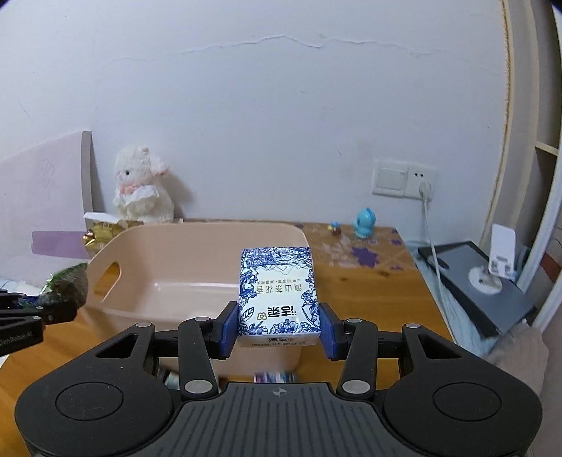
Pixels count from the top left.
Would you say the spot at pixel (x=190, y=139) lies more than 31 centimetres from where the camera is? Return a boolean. true
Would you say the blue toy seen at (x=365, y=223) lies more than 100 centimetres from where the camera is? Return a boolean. false
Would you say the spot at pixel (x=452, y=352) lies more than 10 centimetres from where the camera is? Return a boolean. false
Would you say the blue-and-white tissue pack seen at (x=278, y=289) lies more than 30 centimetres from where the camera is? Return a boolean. false
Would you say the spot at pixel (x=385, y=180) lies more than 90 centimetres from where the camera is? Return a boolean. false
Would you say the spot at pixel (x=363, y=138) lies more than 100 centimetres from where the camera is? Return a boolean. false
